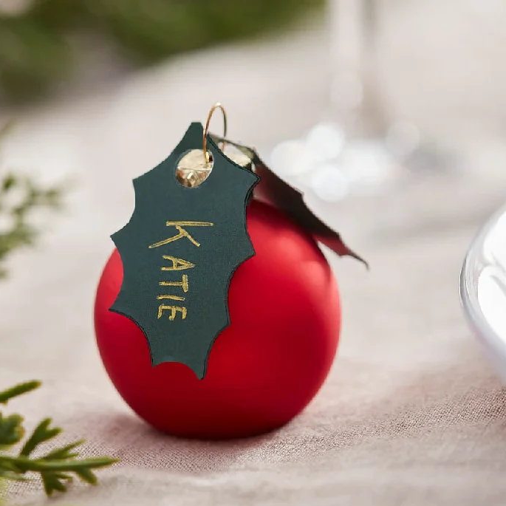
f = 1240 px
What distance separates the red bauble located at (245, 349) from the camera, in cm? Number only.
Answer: 29.8
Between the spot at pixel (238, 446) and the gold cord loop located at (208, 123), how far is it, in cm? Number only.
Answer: 8.1
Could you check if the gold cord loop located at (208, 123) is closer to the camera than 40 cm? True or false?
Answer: True.
